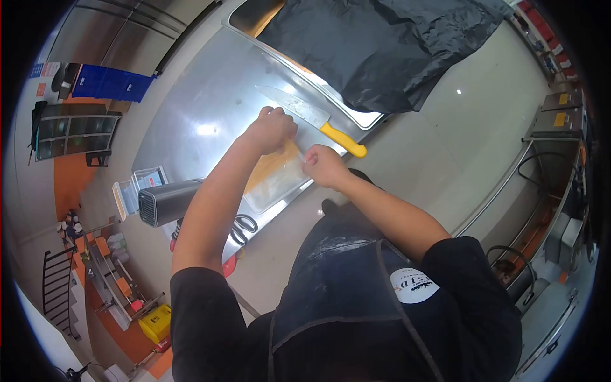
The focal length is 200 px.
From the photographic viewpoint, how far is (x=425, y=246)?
0.31 metres

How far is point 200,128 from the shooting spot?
23.05 inches

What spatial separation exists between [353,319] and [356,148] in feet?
1.32

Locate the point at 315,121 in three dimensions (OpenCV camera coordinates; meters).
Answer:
(0.026, -0.205, 0.498)

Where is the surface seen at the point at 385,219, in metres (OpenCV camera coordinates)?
(0.149, 0.041, 0.343)

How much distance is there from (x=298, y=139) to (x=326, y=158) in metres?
0.19

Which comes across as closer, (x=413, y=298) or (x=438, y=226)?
(x=413, y=298)

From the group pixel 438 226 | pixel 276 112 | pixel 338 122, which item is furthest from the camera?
pixel 338 122

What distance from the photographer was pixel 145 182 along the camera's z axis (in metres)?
0.61

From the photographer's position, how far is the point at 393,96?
0.31 m

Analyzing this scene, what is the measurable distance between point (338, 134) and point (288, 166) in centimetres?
15.4

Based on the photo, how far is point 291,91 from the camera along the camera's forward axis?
0.50m

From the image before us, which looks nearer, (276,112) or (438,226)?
(438,226)

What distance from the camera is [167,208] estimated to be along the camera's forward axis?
1.717ft

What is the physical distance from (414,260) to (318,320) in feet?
0.80

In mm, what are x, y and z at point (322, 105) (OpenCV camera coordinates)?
(45, -250, 491)

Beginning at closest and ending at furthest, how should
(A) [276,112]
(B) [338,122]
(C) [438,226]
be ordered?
(C) [438,226]
(A) [276,112]
(B) [338,122]

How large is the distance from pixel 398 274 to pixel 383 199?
5.94 inches

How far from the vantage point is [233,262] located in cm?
119.9

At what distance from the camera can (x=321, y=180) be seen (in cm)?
39.6

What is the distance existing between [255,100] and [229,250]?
0.50m

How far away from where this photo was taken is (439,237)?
0.30 meters
